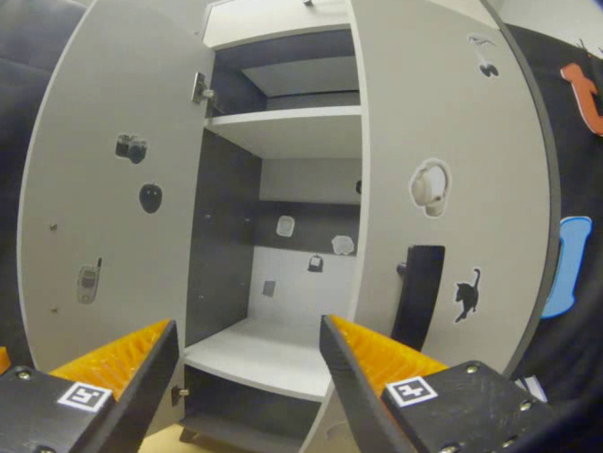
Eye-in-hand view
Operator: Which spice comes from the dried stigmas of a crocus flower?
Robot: Saffron
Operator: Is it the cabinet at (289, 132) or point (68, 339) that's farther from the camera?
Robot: the cabinet at (289, 132)
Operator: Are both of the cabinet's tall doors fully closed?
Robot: No, the cabinet is open and its interior can be seen.
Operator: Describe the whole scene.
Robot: A light-coloured cabinet with a dark interior stands open, showing mostly empty shelves and a few small stickers on the back panel. Its doors carry stickers, including a black cat and a camera, and two gripper fingers with orange inner surfaces reach in from the bottom. Dark material hangs at the right, with orange and blue letter-like shapes on it.
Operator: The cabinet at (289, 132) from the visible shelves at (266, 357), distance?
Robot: approximately 44.7cm
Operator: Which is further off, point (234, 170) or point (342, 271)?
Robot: point (342, 271)
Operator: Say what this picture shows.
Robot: A gripper with orange-lined fingers is in front of an open, light-coloured cabinet decorated with stickers.
